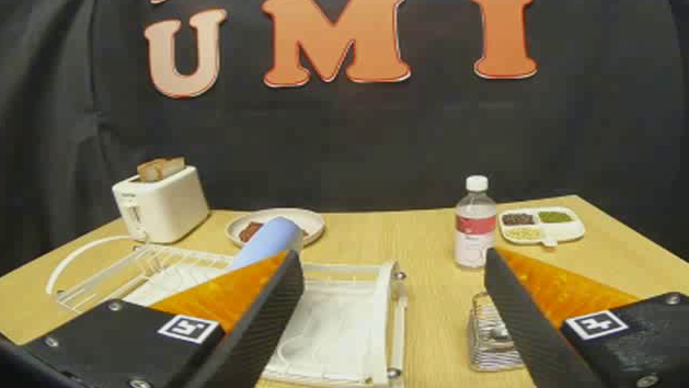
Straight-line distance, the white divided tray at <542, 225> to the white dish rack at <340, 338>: 43 cm.
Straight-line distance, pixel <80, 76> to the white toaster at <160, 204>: 64 cm.
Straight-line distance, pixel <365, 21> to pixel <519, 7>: 36 cm.
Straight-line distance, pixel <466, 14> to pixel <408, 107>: 28 cm.
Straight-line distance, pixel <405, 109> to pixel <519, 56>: 30 cm.
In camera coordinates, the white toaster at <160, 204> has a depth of 63 cm.
